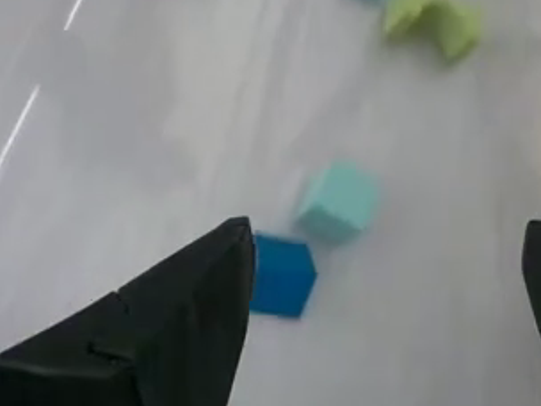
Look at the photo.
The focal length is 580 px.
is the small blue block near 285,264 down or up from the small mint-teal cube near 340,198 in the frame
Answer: down
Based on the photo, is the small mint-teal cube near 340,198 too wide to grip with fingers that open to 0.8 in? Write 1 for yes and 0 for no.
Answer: 1
